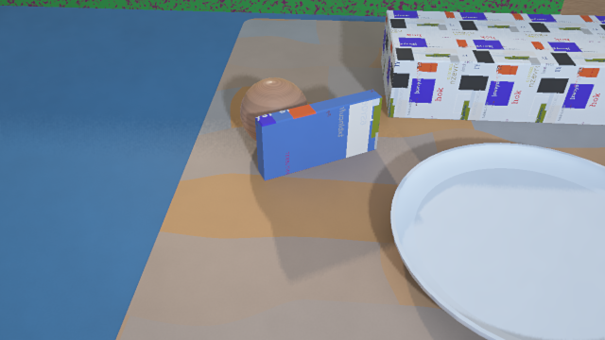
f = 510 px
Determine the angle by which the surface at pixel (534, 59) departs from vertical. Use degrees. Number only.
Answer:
88
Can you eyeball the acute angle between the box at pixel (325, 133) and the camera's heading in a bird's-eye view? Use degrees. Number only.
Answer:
65
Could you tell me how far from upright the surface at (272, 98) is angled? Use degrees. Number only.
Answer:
54
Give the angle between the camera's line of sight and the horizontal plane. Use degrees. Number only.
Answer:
38
